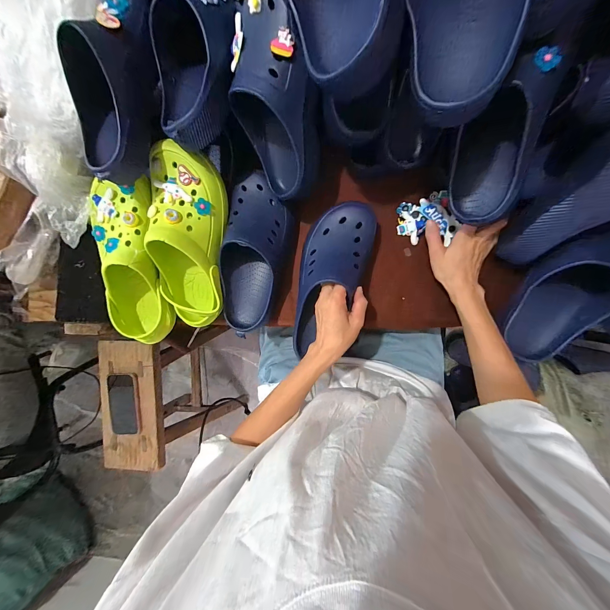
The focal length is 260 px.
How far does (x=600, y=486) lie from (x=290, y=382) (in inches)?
13.88

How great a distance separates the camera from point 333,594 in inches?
5.99

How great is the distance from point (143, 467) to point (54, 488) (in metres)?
1.19

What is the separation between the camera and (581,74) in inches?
12.78

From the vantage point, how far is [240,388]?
118.4 cm

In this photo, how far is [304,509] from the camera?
0.672ft

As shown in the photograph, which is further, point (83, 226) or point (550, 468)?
point (83, 226)

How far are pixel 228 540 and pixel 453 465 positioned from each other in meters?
0.21

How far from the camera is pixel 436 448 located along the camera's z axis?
274 millimetres

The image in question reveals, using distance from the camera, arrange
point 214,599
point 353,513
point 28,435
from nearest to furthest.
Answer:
point 214,599 < point 353,513 < point 28,435

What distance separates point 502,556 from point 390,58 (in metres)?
0.48

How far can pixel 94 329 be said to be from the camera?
23.96 inches

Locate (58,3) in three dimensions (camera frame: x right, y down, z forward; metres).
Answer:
(-0.307, -0.376, 0.327)

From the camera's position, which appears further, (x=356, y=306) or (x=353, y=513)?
(x=356, y=306)

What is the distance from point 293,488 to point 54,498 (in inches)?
74.09

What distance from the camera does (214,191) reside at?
416mm

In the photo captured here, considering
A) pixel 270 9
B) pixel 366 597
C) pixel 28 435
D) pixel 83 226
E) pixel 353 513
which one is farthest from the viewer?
pixel 28 435

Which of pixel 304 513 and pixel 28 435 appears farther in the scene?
pixel 28 435

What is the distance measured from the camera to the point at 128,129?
353mm

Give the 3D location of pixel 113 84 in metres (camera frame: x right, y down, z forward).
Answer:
(-0.241, -0.278, 0.330)

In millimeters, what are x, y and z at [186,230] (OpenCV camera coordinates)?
(-182, -115, 404)

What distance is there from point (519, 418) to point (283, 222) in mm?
443

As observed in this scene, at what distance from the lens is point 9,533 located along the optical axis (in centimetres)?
120.8
